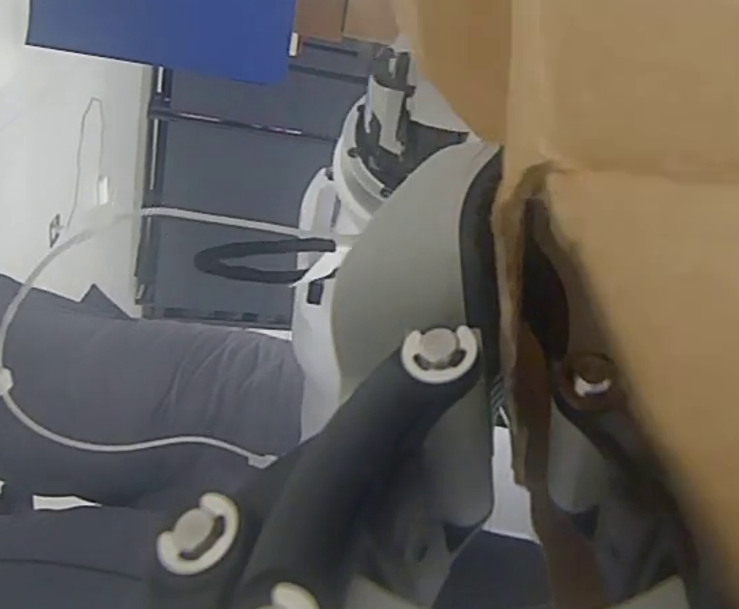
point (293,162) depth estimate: 4.610 meters
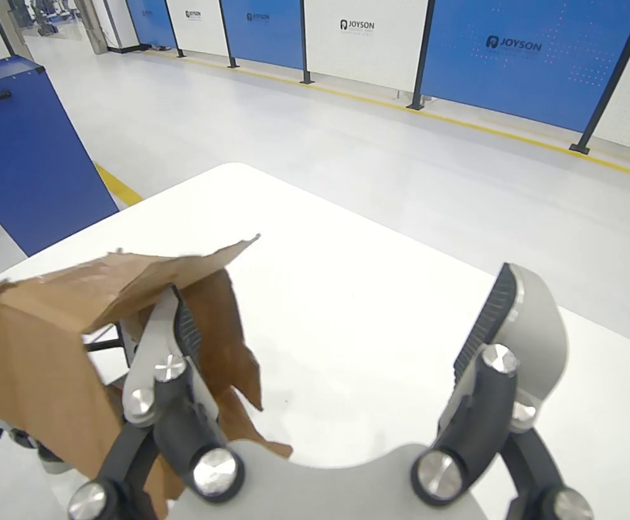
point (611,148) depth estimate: 2.249 meters
